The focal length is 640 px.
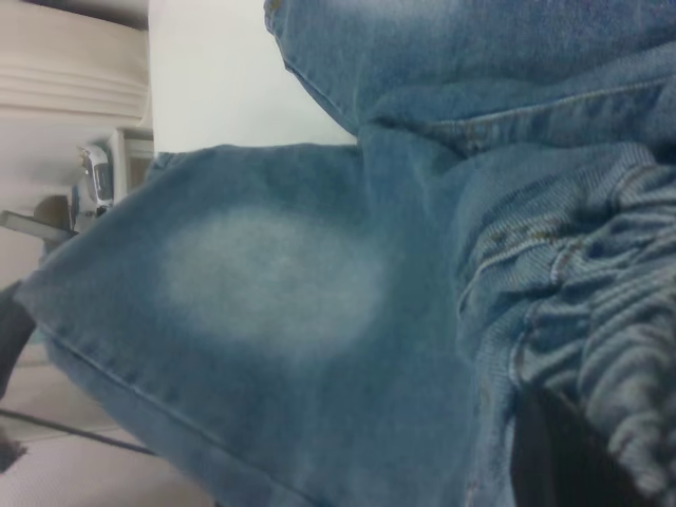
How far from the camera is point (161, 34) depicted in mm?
881

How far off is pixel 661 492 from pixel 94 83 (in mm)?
1038

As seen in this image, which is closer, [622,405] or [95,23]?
[622,405]

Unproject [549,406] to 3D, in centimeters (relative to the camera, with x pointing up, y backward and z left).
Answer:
(-2.5, -11.3, -3.8)

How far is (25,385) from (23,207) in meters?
0.92

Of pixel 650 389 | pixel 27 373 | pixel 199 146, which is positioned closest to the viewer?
pixel 650 389

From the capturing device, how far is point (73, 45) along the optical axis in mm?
970

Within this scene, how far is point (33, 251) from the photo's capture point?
2.86 metres

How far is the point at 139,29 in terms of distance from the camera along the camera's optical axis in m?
1.08

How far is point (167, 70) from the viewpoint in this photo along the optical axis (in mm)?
866

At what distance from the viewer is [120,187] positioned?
70.36 inches

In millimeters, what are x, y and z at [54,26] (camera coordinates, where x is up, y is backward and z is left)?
(344, -958, 411)

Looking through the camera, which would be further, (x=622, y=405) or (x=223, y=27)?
(x=223, y=27)

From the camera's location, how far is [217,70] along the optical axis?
0.71m

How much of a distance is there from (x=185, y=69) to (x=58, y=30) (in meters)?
0.29

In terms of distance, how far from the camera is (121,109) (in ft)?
3.47

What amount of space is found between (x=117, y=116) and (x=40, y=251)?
80.47 inches
